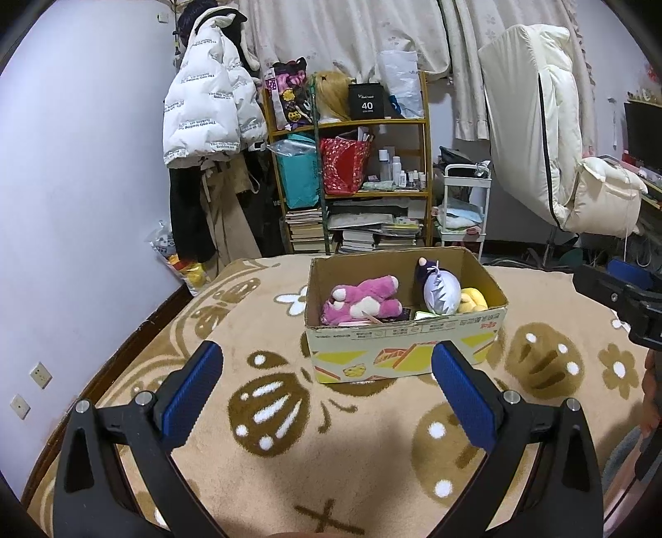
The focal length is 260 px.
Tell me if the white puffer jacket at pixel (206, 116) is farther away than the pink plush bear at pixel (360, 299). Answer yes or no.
Yes
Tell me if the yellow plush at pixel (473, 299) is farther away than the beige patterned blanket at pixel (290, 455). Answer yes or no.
Yes
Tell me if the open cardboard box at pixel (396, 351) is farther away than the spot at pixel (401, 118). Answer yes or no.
No
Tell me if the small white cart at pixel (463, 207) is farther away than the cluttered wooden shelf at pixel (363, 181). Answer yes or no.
No
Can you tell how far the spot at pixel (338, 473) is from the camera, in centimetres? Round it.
It's 21 cm away.
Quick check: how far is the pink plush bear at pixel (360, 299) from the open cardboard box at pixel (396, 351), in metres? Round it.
Approximately 0.10 m.
